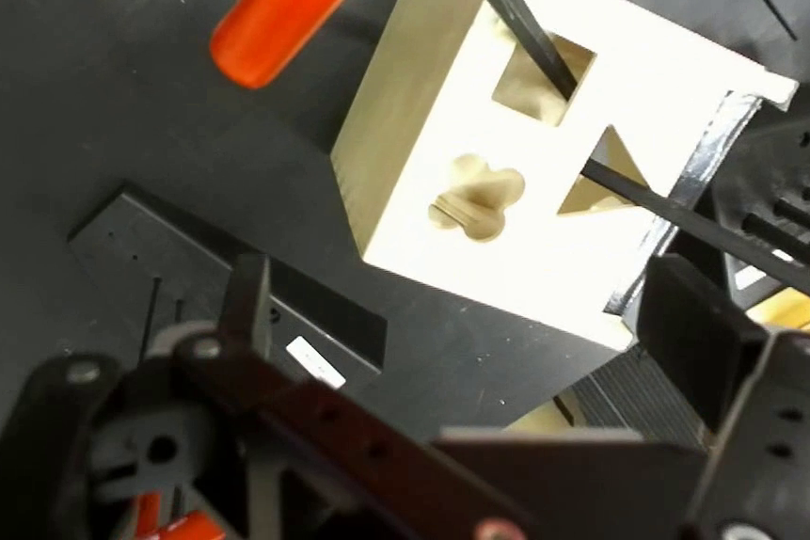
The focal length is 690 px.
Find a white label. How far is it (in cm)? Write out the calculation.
Pixel: (299, 348)
Endpoints: (292, 341), (340, 387)
Size in pixels = sqrt((340 - 292)^2 + (387 - 341)^2) = 66 px
True size ≈ 4.3 cm
Distance = focal length * true size / size in pixels = 690 * 4.3 / 66 = 45.0 cm
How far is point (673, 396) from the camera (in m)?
1.645
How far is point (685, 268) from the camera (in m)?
0.146
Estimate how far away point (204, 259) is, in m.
0.419
